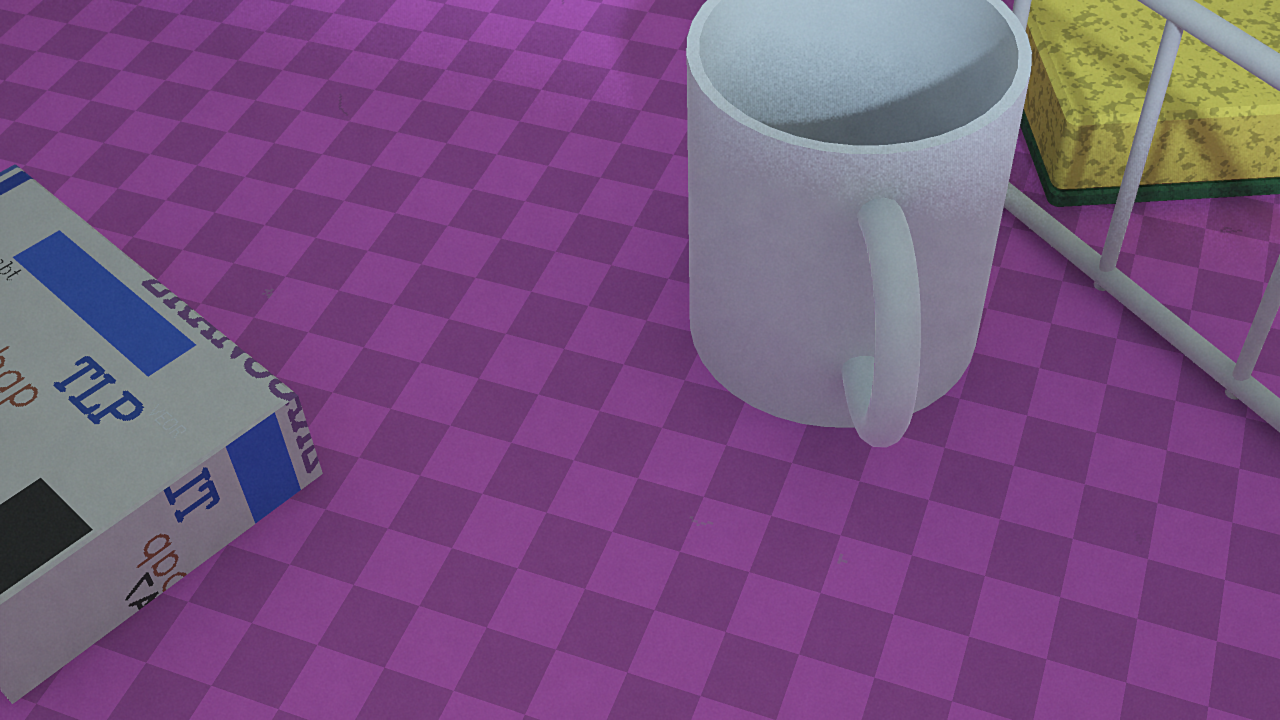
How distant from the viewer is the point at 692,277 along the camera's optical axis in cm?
38.4

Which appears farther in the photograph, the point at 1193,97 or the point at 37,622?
the point at 1193,97

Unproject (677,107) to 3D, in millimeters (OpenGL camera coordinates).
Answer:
(12, 83, -474)

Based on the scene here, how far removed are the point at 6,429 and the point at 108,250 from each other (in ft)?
0.207

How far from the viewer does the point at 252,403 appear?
349 mm

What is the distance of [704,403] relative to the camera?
387 mm

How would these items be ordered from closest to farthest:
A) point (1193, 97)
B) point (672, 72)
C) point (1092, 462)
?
point (1092, 462) → point (1193, 97) → point (672, 72)

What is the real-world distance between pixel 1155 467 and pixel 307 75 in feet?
0.991

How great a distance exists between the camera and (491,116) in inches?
18.67

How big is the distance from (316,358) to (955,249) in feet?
0.583

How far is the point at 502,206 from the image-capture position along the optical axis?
444 mm

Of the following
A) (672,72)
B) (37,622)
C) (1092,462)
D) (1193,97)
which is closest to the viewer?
(37,622)

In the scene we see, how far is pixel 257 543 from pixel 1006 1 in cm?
32.0

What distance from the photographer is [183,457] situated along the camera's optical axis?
1.109 ft

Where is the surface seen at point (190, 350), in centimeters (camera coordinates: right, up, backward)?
(-11.3, 0.2, -36.1)

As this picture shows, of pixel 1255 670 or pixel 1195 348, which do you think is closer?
pixel 1255 670

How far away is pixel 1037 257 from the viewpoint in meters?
0.420

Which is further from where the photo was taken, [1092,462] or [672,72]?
[672,72]

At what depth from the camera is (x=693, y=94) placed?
13.26 inches

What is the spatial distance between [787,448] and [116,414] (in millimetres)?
167

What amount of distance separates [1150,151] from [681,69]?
0.510 ft

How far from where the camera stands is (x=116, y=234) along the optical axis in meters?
0.441

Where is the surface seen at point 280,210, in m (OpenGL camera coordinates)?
(-0.111, 0.046, -0.446)
